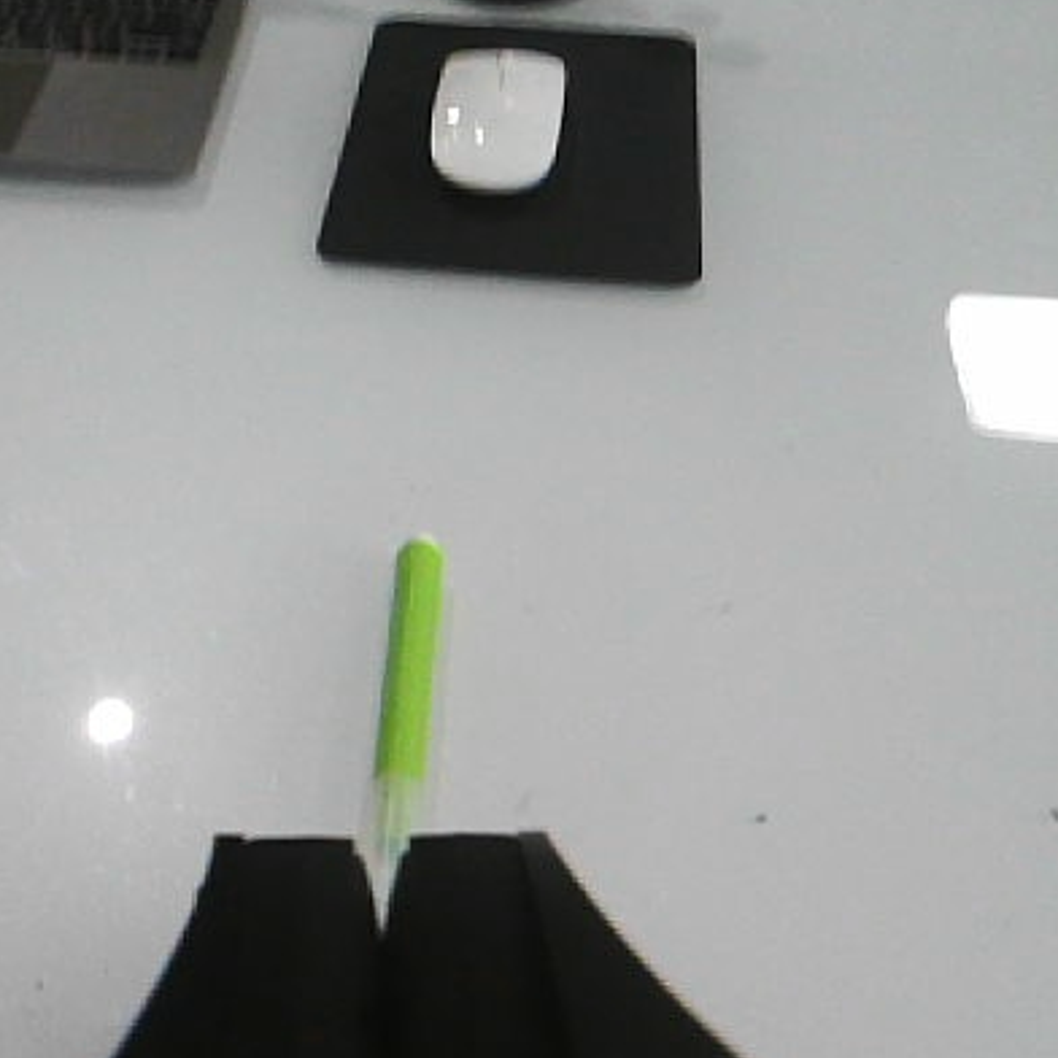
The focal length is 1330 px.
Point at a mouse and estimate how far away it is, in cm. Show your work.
Location: (503, 95)
Endpoints: (431, 114), (560, 126)
Size in the image = √((560 - 431)² + (126 - 114)²) = 130 px
Actual size ≈ 5.8 cm
Distance from the camera = focal length · actual size / size in the image = 1330 · 5.8 / 130 = 59.3 cm
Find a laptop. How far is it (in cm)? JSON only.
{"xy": [4, 68], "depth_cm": 64.9}
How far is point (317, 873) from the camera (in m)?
0.109
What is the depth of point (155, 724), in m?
0.425
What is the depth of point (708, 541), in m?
0.472
